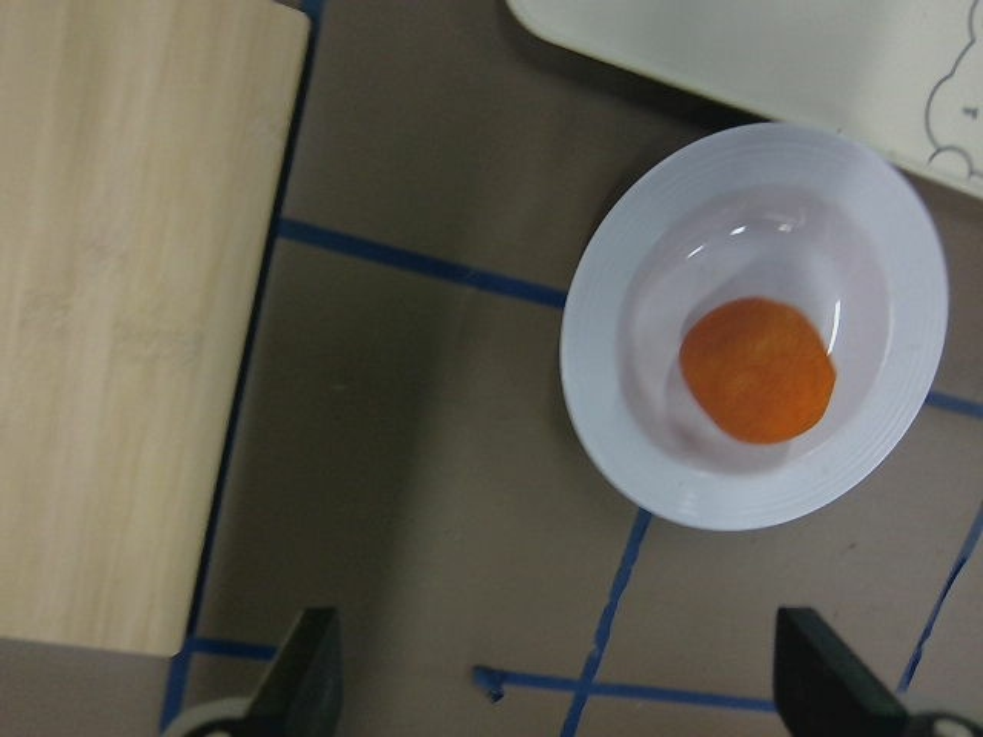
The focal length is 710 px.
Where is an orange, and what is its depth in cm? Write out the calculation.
Pixel: (756, 364)
Opposite edges: (722, 306), (796, 435)
Apparent size = sqrt((796 - 722)^2 + (435 - 306)^2) = 149 px
True size: about 7.4 cm
Distance = focal length * true size / apparent size = 710 * 7.4 / 149 = 35.3 cm
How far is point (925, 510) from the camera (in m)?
0.47
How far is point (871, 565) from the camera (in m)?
0.47
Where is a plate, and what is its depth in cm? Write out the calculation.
Pixel: (787, 214)
Opposite edges: (688, 524), (818, 132)
Apparent size = sqrt((818 - 688)^2 + (524 - 132)^2) = 413 px
True size: about 21.5 cm
Distance = focal length * true size / apparent size = 710 * 21.5 / 413 = 37.0 cm
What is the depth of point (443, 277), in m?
0.36
